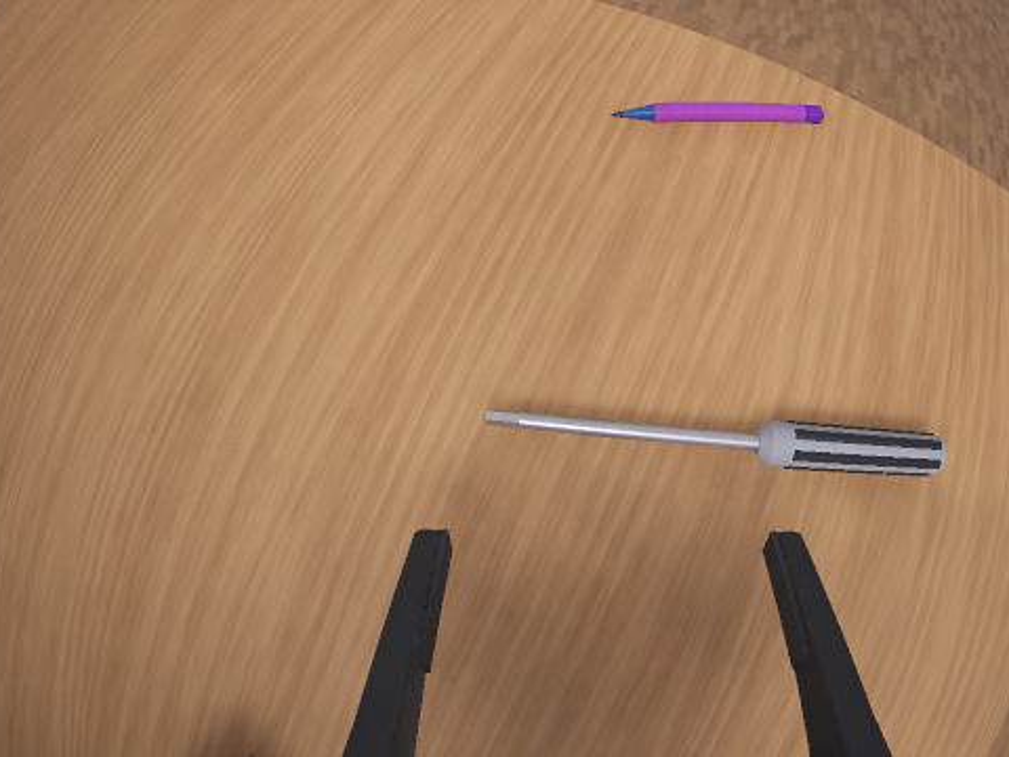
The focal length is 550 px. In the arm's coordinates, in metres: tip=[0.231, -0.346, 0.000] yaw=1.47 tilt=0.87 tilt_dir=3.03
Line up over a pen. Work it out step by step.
Pen: at (726, 112)
Spot straight below the gripper: (601, 538)
Gap right in the image ≈ 0.047 m
Gap up in the image ≈ 0.153 m
Image right, in the arm's axes = (cos(yaw), sin(yaw)) = (cos(1.47), sin(1.47)) = (0.101, 0.995)
Image up, in the arm's axes = (-sin(yaw), cos(yaw)) = (-0.995, 0.101)
Move = gap right * image right + gap up * image up = 0.047 * (0.101, 0.995) + 0.153 * (-0.995, 0.101) = (-0.147, 0.062) m
New position = tip + move = (0.231, -0.346) + (-0.147, 0.062) = (0.084, -0.284) m
Length of the move = sqrt((-0.147)^2 + 0.062^2) = 0.160 m
Lined up before the move (within 0.02 m)? 0.160 >= 0.02, so no
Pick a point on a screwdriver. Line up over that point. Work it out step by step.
Screwdriver: at (768, 442)
Spot straight below the gripper: (601, 538)
Gap right in the image ≈ 0.048 m
Gap up in the image ≈ 0.027 m
Image right, in the arm's axes = (cos(yaw), sin(yaw)) = (cos(1.47), sin(1.47)) = (0.101, 0.995)
Image up, in the arm's axes = (-sin(yaw), cos(yaw)) = (-0.995, 0.101)
Move = gap right * image right + gap up * image up = 0.048 * (0.101, 0.995) + 0.027 * (-0.995, 0.101) = (-0.022, 0.050) m
New position = tip + move = (0.231, -0.346) + (-0.022, 0.050) = (0.209, -0.296) m
Length of the move = sqrt((-0.022)^2 + 0.050^2) = 0.055 m
Lined up before the move (within 0.02 m)? 0.055 >= 0.02, so no
